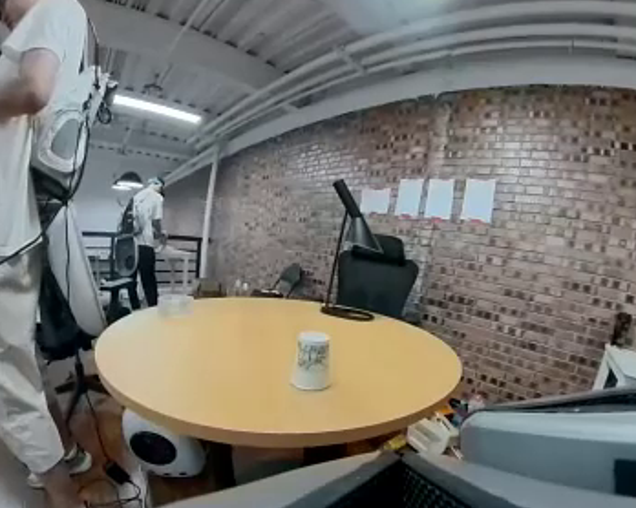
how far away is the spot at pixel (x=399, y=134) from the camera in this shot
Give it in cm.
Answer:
230 cm.
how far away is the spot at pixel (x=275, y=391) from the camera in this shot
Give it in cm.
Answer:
45 cm.
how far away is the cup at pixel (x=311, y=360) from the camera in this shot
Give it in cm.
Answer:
46 cm.
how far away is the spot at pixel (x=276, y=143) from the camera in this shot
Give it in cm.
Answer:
376 cm.
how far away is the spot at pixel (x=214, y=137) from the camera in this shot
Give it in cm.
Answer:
461 cm.
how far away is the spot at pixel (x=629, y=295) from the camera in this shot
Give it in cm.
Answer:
91 cm.
